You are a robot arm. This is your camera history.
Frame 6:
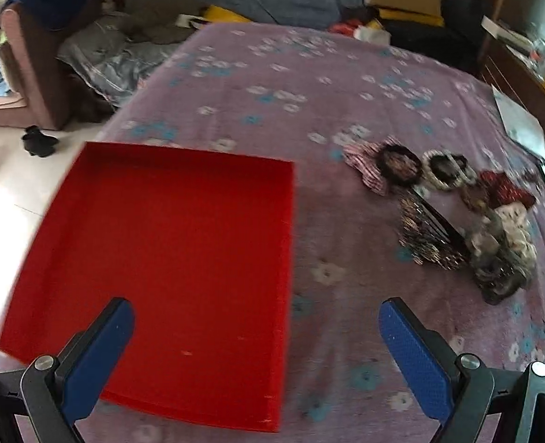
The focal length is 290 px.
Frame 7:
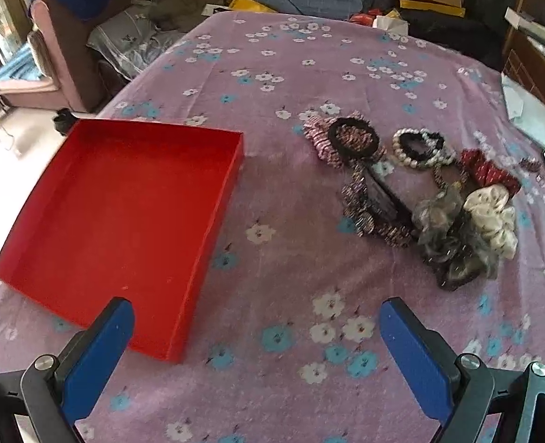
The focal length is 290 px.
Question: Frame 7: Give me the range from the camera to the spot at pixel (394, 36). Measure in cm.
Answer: Close to 51.3 cm.

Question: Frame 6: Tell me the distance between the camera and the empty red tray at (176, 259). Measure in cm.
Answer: 24.1 cm or so.

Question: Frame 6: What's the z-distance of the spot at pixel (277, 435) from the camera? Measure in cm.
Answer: The depth is 17.3 cm.

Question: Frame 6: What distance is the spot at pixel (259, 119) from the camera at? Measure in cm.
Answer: Maybe 36.4 cm.

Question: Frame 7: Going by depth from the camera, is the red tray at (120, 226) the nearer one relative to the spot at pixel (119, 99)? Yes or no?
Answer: Yes

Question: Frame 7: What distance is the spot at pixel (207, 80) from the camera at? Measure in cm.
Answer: Somewhere near 41.1 cm.

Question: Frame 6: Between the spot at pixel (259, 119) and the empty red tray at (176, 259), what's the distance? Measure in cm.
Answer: Around 21.8 cm.

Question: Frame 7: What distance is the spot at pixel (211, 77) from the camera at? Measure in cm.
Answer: The depth is 41.6 cm.

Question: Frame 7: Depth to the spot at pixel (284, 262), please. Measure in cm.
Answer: Approximately 25.9 cm.

